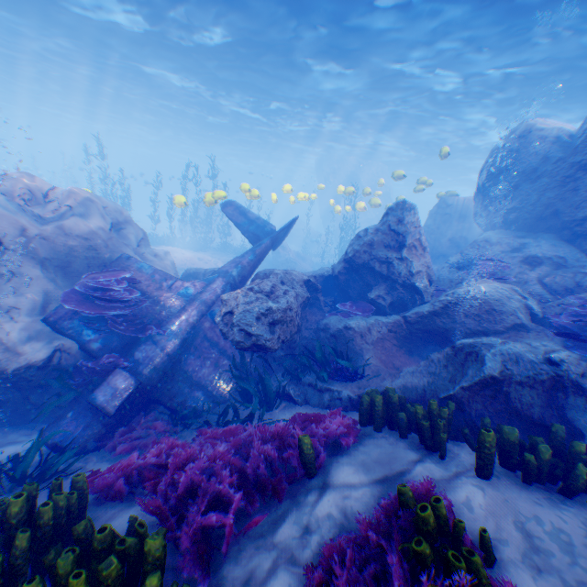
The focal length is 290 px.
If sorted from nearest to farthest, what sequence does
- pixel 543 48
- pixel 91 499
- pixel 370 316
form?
pixel 91 499 → pixel 370 316 → pixel 543 48

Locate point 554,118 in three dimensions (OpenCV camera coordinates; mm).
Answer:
(17170, -11497, 19312)

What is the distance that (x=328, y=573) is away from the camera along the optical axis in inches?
98.4

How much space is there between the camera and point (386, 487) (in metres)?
3.54

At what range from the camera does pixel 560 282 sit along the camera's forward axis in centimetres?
787

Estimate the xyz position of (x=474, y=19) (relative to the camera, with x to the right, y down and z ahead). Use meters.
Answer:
(7.21, -10.90, 11.69)

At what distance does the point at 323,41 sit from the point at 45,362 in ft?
57.7

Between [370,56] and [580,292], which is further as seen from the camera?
[370,56]

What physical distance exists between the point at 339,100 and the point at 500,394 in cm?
2284

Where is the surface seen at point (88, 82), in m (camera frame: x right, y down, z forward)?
(-17.38, -17.93, 24.89)

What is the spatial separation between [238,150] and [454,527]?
166ft

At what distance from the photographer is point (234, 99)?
24094 millimetres

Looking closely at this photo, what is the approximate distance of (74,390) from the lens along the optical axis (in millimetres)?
6234

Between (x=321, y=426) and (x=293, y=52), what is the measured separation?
1887 cm

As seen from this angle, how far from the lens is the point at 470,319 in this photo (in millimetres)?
6820

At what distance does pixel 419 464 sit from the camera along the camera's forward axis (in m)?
3.75

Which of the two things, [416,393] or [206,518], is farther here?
[416,393]

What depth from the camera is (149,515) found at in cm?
364

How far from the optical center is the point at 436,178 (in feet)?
148

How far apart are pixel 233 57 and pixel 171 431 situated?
2017cm

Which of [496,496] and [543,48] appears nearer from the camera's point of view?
[496,496]

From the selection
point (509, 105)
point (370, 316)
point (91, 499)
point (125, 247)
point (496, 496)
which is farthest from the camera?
point (509, 105)

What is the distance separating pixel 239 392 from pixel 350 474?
3878 millimetres
